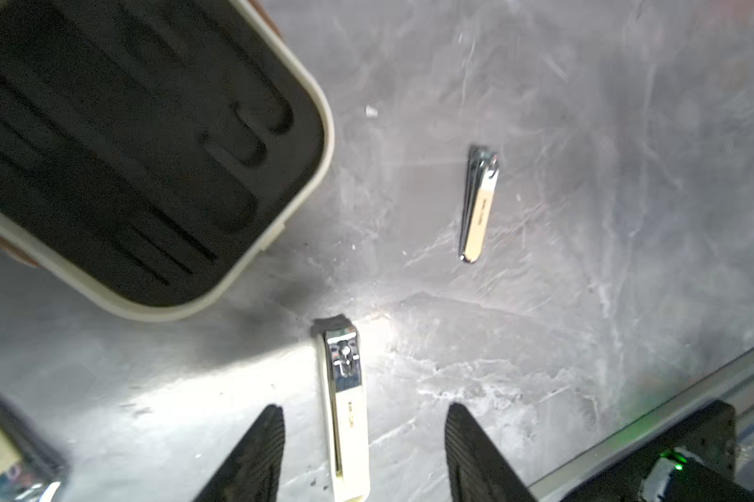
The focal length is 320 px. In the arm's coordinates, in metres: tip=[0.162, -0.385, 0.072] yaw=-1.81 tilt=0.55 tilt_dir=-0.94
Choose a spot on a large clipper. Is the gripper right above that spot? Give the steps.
Large clipper: at (347, 411)
Going straight down, the gripper lands at: (329, 353)
Offset right in the picture ≈ 0.009 m
Offset up in the picture ≈ -0.028 m
Picture right, in the arm's axes = (cos(yaw), sin(yaw)) = (cos(-1.81), sin(-1.81)) = (-0.237, -0.972)
Picture up, in the arm's axes = (-sin(yaw), cos(yaw)) = (0.972, -0.237)
Move = offset right × picture right + offset up × picture up = 0.009 × (-0.237, -0.972) + (-0.028) × (0.972, -0.237) = (-0.029, -0.002) m
Target = tip + move = (0.162, -0.385) + (-0.029, -0.002) = (0.133, -0.387) m
Length of the move = √((-0.029)² + (-0.002)²) = 0.029 m
Lined up (within 0.02 m)? 0.029 ≥ 0.02, so no
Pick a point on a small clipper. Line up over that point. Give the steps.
Small clipper: at (479, 205)
Going straight down, the gripper lands at: (329, 353)
Offset right in the picture ≈ 0.083 m
Offset up in the picture ≈ 0.064 m
Picture right, in the arm's axes = (cos(yaw), sin(yaw)) = (cos(-1.81), sin(-1.81)) = (-0.237, -0.972)
Picture up, in the arm's axes = (-sin(yaw), cos(yaw)) = (0.972, -0.237)
Move = offset right × picture right + offset up × picture up = 0.083 × (-0.237, -0.972) + 0.064 × (0.972, -0.237) = (0.043, -0.096) m
Target = tip + move = (0.162, -0.385) + (0.043, -0.096) = (0.205, -0.481) m
Length of the move = √(0.043² + (-0.096)²) = 0.105 m
Lined up already (within 0.02 m)? 0.105 ≥ 0.02, so no
